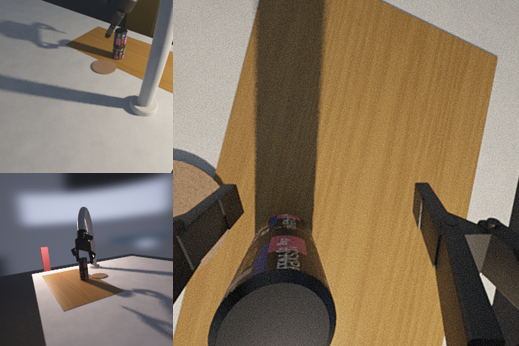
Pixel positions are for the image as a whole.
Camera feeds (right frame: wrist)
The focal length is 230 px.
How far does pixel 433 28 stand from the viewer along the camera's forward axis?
26.3cm

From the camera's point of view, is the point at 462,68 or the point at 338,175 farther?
the point at 462,68

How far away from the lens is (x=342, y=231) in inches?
9.57

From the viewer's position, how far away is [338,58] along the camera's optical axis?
0.782 feet

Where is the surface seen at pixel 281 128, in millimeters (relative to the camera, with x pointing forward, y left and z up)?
(227, 62, 43)

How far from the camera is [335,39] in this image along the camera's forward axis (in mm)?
237

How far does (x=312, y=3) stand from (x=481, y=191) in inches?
11.48

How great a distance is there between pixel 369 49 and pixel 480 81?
15.1cm

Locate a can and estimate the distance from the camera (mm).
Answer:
[276, 293], 99 mm

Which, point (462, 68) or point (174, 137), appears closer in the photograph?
point (174, 137)

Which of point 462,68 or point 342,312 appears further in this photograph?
point 462,68

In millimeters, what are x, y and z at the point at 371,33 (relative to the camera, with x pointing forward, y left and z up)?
(246, -28, 151)

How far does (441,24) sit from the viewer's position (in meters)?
0.27

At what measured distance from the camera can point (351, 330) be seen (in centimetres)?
24.8

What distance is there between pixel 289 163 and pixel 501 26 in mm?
325

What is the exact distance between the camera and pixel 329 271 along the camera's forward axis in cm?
24.1

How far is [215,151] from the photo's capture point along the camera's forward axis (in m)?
0.22

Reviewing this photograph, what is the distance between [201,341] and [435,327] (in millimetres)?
247
